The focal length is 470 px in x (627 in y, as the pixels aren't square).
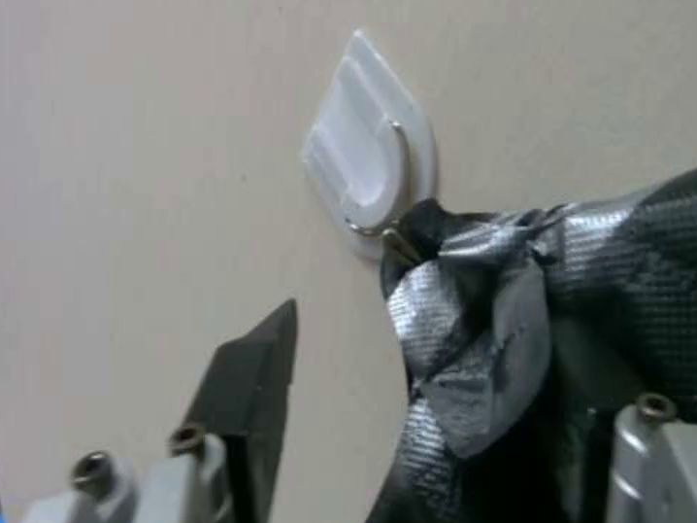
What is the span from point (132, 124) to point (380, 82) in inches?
7.55

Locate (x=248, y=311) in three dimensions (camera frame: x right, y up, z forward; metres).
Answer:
(-0.044, -0.017, 0.207)

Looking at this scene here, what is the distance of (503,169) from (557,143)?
15 millimetres

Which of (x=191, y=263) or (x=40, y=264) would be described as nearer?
(x=191, y=263)

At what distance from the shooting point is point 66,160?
365mm

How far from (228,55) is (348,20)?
73mm

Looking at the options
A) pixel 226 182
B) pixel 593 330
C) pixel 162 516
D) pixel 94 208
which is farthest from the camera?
pixel 94 208

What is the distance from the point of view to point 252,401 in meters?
0.089

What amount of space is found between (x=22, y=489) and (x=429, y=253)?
0.560m

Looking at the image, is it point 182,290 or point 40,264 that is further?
point 40,264

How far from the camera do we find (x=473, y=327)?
110 mm

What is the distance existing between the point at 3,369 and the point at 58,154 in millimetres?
266

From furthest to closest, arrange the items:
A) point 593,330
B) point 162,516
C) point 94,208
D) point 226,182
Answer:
point 94,208 → point 226,182 → point 593,330 → point 162,516

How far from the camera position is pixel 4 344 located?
523 millimetres

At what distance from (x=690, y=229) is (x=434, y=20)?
79mm

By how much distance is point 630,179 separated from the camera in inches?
3.99

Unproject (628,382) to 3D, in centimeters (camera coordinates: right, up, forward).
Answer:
(5.2, -1.7, 8.4)

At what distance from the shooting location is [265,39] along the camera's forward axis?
19.0 centimetres

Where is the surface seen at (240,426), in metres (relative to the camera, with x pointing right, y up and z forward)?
(-0.019, -0.022, 0.084)

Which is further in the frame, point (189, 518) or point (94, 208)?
point (94, 208)

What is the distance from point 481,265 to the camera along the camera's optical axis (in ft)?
0.363

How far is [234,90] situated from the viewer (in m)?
0.206

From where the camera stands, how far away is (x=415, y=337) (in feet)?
0.376
